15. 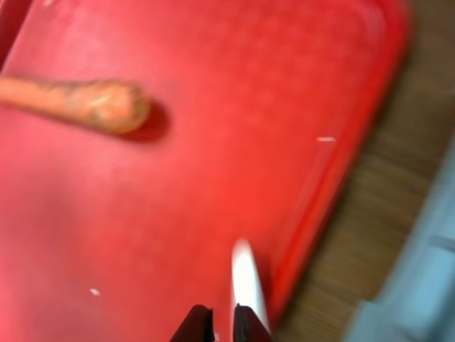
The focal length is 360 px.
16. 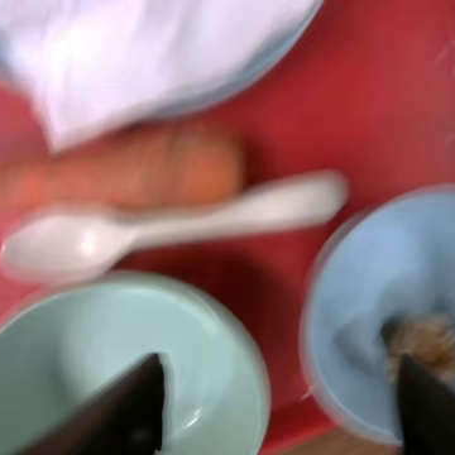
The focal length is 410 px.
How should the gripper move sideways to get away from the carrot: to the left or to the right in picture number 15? right
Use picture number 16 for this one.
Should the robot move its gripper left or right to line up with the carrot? left
